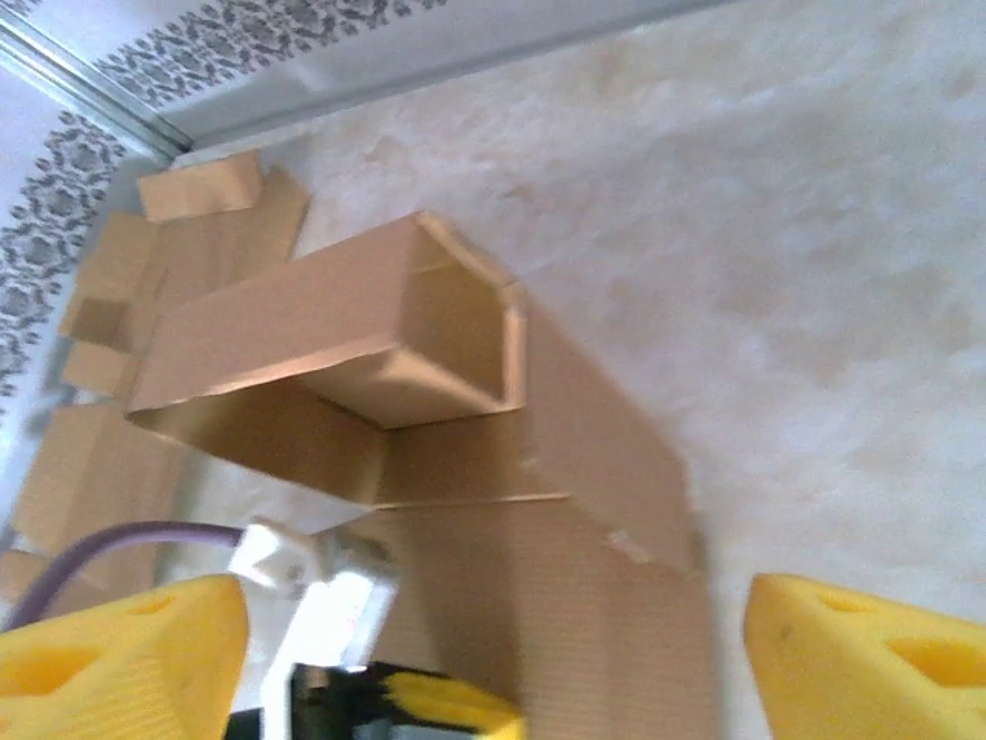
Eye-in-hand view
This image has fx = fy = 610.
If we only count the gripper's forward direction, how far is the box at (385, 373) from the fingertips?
18.7 centimeters
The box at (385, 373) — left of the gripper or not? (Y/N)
Y
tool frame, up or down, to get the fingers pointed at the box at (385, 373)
down
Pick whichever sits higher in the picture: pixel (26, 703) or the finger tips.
the finger tips
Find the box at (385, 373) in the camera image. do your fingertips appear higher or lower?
lower
